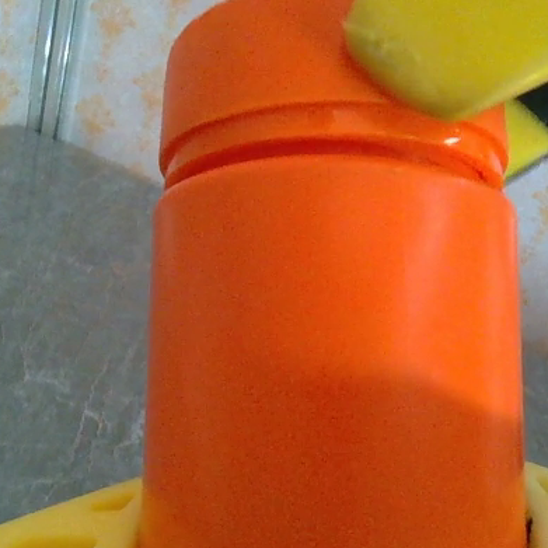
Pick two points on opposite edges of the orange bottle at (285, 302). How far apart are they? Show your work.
Real size ≈ 4.6 cm
Edge pixels: (152, 302), (517, 302)
Size in the image = 517 - 152 = 365 px
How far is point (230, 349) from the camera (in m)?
0.06
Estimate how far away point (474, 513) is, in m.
0.06
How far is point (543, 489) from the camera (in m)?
0.08
